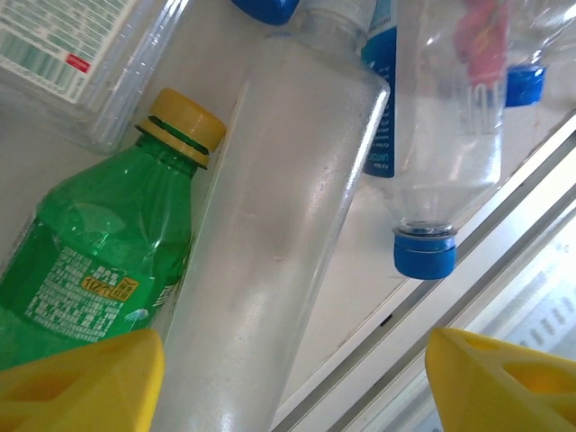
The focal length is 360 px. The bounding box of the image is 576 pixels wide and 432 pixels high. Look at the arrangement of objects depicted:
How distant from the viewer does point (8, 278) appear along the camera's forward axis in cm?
12.0

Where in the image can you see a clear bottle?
(271, 233)

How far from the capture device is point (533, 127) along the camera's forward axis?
0.717ft

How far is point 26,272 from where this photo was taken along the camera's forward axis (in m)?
0.118

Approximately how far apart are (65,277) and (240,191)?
0.218ft

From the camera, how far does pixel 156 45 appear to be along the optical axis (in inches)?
4.48

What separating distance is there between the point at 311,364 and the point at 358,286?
5.5 centimetres

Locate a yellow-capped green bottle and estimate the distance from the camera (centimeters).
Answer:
(99, 253), 12.1 centimeters

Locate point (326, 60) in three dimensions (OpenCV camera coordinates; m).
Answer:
(0.014, -0.057, 0.130)

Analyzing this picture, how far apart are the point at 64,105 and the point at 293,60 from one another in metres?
0.077

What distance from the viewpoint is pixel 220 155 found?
0.459ft

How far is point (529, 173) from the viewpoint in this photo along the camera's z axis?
0.735 ft

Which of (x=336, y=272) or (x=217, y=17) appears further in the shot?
(x=336, y=272)

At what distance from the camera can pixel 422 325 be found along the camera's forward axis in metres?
0.227

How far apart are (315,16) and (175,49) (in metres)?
0.068

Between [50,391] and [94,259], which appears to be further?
[94,259]

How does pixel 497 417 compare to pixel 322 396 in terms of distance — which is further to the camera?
pixel 322 396

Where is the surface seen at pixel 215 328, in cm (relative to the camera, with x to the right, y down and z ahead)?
(-2.9, 4.5, 14.1)

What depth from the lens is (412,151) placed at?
0.153 metres
